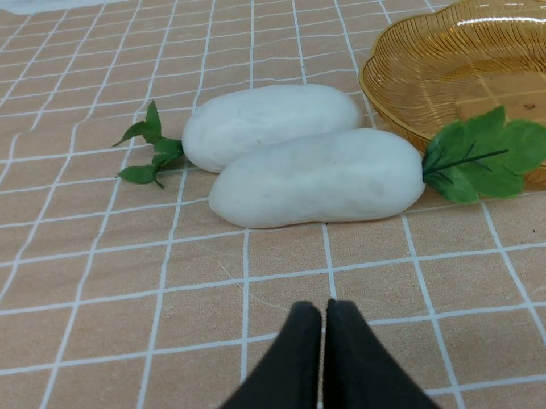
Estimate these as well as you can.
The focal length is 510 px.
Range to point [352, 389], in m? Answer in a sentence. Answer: The camera is 0.079 m from point [352, 389].
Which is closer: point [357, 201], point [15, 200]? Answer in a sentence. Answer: Pretty sure it's point [357, 201].
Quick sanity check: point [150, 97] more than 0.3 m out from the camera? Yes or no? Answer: yes
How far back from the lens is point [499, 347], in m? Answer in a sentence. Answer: That's 0.234 m.
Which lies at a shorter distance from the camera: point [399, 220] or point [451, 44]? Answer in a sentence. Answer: The nearer one is point [399, 220].
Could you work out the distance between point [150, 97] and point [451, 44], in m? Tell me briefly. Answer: About 0.264 m, straight-line.
